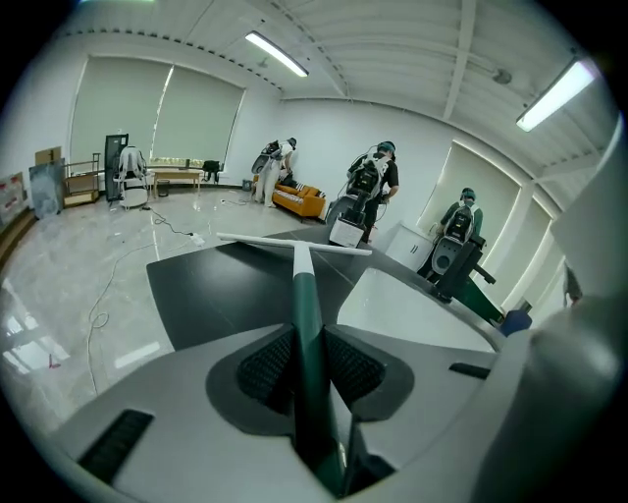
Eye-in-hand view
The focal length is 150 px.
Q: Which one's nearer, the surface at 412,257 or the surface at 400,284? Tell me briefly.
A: The surface at 400,284, it seems.
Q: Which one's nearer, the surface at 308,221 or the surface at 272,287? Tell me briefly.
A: The surface at 272,287, it seems.
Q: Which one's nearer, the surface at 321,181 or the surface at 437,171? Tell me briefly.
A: The surface at 437,171, it seems.
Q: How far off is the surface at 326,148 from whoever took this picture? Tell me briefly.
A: I'd say 2.98 m.
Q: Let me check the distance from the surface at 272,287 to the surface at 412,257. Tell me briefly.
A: Just about 2.55 m.
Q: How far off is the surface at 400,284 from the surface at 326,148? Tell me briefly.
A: It comes to 3.59 m.
